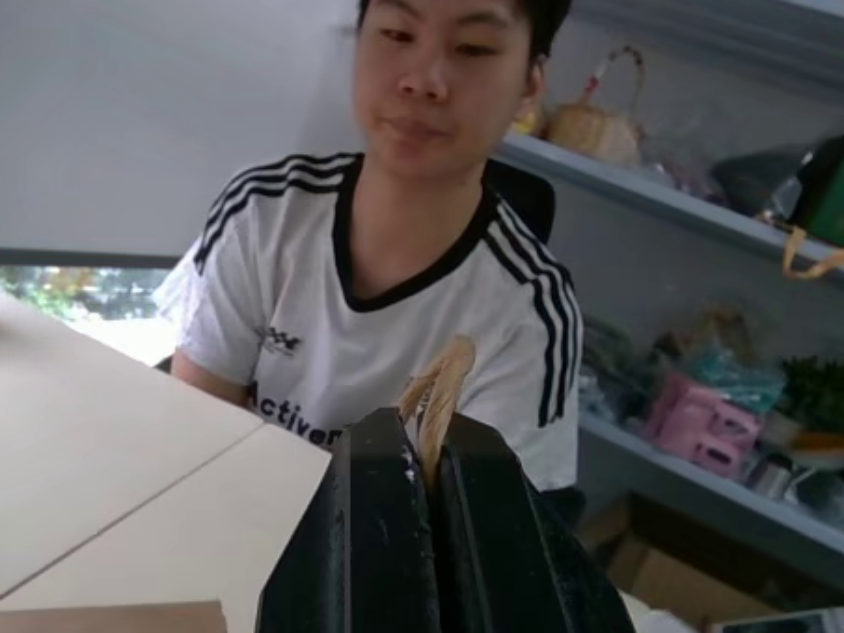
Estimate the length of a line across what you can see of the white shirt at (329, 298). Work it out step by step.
True span ≈ 45.9 cm
Edge pixels: (175, 268), (579, 347)
Apparent span = √((579 − 175)² + (347 − 268)²) = 412 px
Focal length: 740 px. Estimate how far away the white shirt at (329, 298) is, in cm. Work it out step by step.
Distance from the camera = focal length × true span / apparent span = 740 × 45.9 / 412 = 82.4 cm
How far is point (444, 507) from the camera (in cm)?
7.3
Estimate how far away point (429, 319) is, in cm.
77.2
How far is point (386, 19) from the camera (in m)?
0.61
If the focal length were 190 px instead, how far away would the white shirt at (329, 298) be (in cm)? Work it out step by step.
Distance from the camera = focal length × true span / apparent span = 190 × 45.9 / 412 = 21.2 cm
